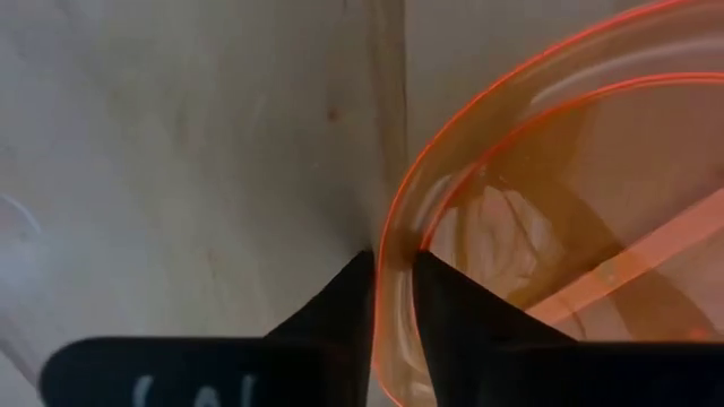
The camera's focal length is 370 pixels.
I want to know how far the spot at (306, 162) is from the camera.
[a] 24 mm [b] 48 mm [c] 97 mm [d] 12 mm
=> c
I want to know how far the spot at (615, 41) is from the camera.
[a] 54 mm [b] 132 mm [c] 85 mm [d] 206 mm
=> c
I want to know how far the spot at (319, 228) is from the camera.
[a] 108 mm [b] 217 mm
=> a
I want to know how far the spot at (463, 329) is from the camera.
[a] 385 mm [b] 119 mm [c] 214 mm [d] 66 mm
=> d
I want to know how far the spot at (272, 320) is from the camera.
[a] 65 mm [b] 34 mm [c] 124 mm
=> c
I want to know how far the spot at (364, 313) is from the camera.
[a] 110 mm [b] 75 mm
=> b
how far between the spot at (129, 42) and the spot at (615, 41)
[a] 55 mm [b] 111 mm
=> b
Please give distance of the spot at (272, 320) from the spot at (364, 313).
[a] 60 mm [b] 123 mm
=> a
